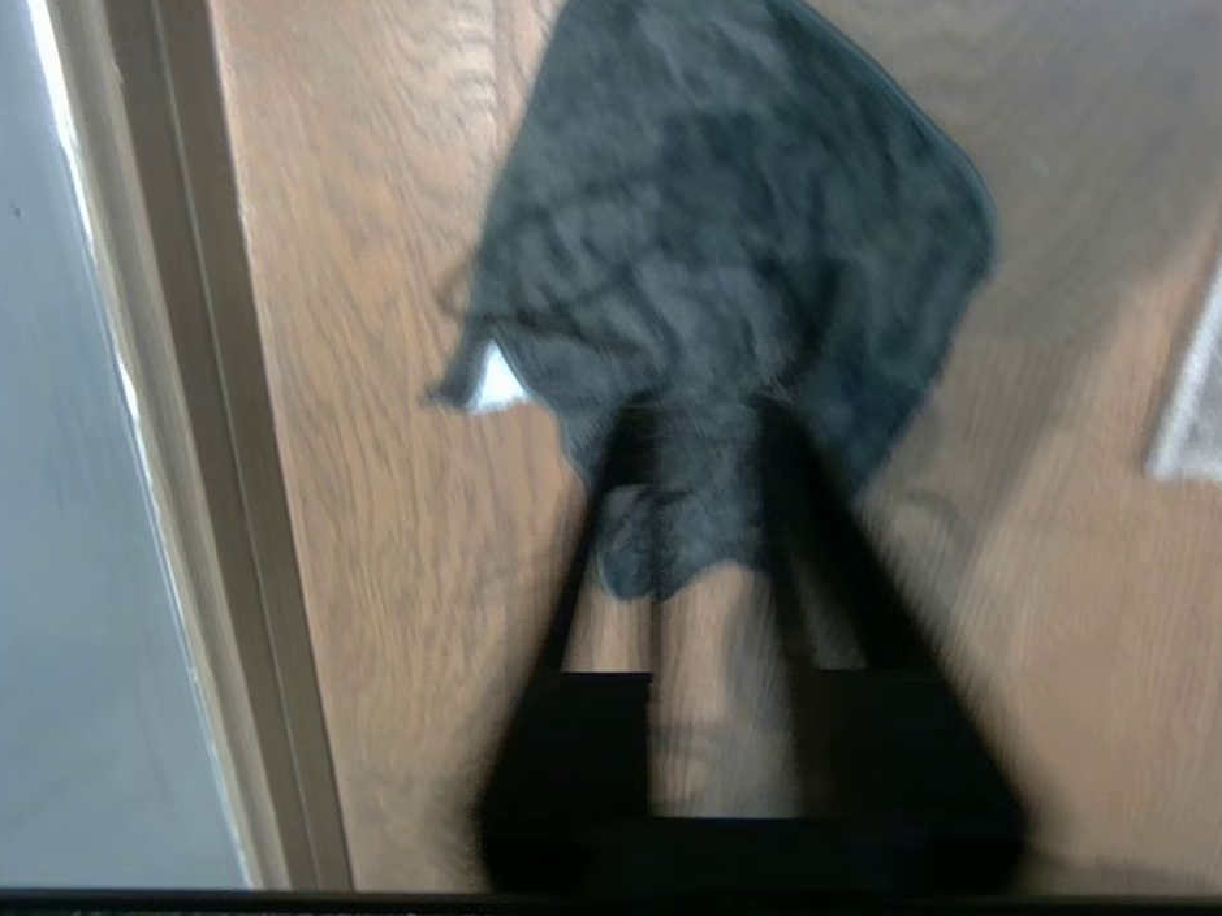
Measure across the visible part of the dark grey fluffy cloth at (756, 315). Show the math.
True span: about 19.9 cm
Edge pixels: (493, 193), (926, 394)
Apparent span = sqrt((926 - 493)^2 + (394 - 193)^2) = 477 px
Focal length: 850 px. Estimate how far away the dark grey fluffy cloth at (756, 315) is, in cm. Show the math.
Distance = focal length * true span / apparent span = 850 * 19.9 / 477 = 35.5 cm
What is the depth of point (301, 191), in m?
0.363
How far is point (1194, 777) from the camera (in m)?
0.440
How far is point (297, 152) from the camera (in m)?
0.356
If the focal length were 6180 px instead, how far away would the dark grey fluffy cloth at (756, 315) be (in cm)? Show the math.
Distance = focal length * true span / apparent span = 6180 * 19.9 / 477 = 257.8 cm
